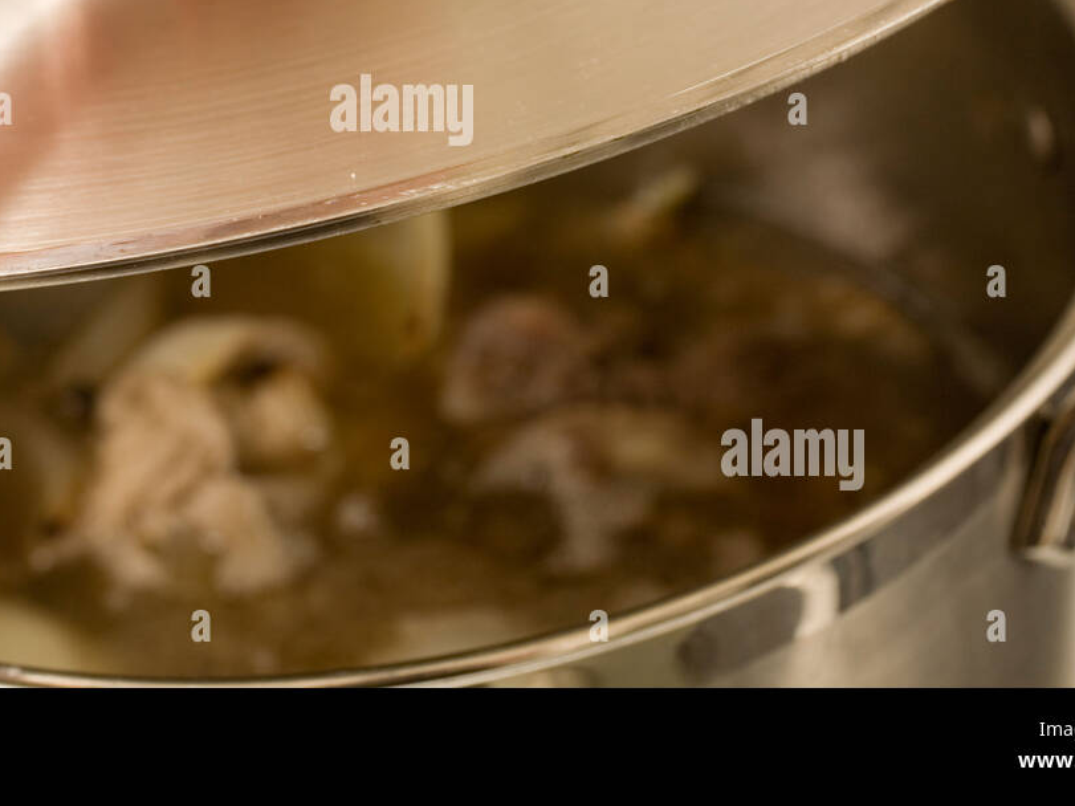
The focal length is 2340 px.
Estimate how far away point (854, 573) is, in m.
0.31
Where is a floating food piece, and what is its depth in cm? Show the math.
Location: (206, 460)
Edges: (123, 591), (292, 322)
Span in pixels = √((292 - 123)² + (591 - 322)²) = 318 px
Actual span ≈ 6.0 cm
Depth = focal length · actual span / span in pixels = 2340 · 6.0 / 318 = 44.2 cm
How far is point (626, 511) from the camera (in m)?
0.43
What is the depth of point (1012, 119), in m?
0.45
